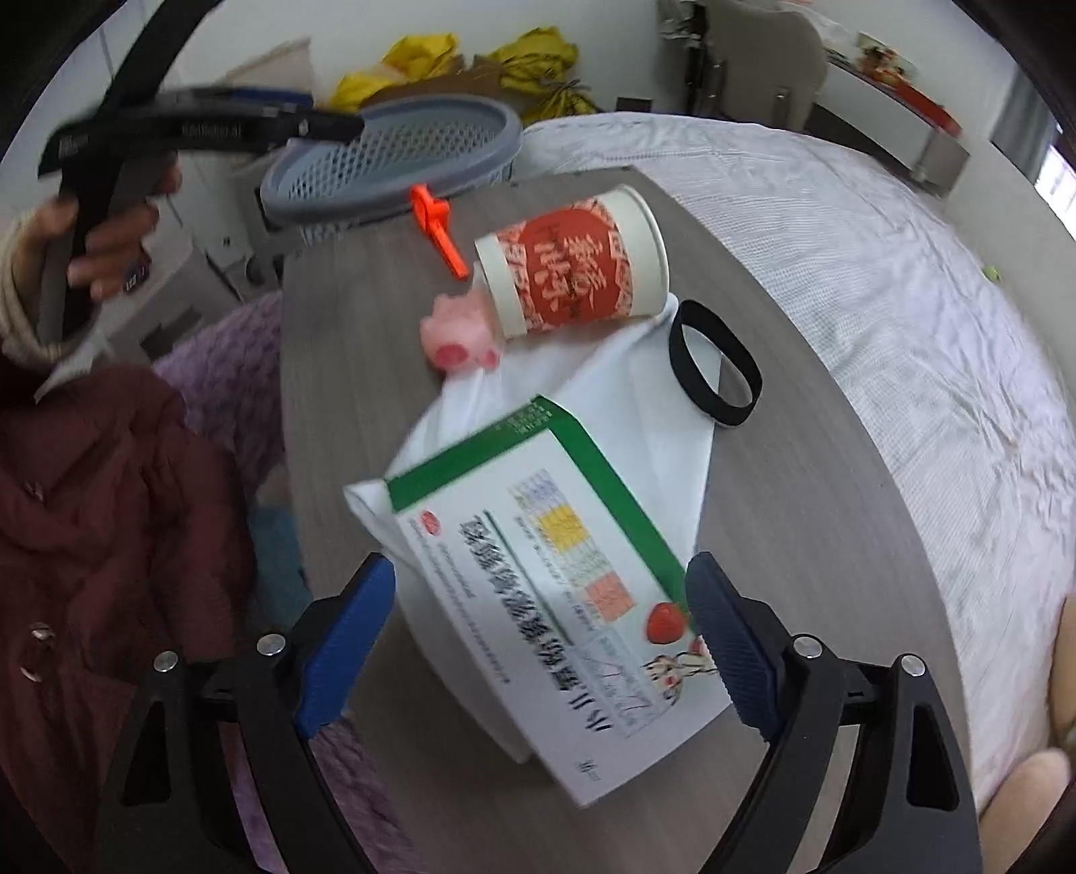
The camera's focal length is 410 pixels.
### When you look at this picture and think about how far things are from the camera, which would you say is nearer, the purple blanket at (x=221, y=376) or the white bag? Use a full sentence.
When the purple blanket and the white bag are compared by distance to the camera, the closer is the white bag.

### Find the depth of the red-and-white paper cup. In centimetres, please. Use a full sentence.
The red-and-white paper cup lies at roughly 17.0 cm from the camera.

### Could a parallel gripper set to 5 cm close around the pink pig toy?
yes

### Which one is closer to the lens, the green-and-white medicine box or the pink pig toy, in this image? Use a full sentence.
Measured from the camera, the closer of the green-and-white medicine box and the pink pig toy is the green-and-white medicine box.

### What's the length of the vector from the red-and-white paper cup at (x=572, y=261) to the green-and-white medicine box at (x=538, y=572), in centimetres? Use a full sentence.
Measured point to point, the red-and-white paper cup and the green-and-white medicine box are 13.1 cm apart.

